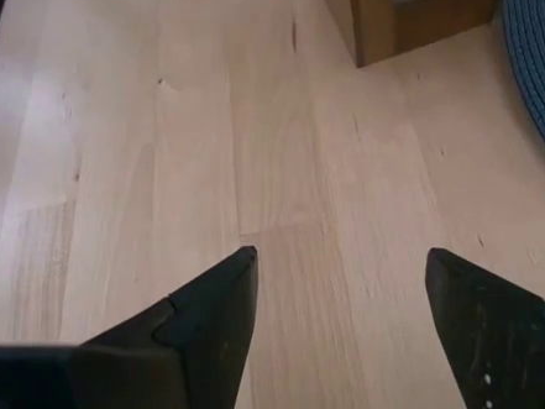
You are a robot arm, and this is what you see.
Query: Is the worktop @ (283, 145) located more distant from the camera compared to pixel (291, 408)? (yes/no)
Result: yes
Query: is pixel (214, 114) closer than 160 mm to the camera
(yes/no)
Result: no
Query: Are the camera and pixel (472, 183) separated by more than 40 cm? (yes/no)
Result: no
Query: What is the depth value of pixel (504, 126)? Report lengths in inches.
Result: 7.2 in
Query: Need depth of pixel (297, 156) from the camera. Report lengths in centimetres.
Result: 20.8 cm
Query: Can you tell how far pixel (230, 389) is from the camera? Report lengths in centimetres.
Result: 8.3 cm
